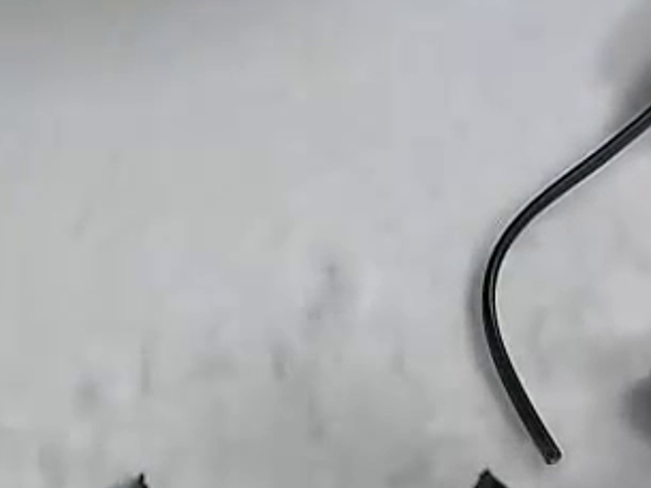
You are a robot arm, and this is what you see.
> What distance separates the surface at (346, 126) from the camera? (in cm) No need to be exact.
30 cm from the camera.
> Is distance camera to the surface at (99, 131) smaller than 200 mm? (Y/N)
N
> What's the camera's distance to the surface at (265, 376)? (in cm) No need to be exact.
That's 25 cm.
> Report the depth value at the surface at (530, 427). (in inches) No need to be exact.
Close to 9 in.
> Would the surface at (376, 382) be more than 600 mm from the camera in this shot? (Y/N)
N
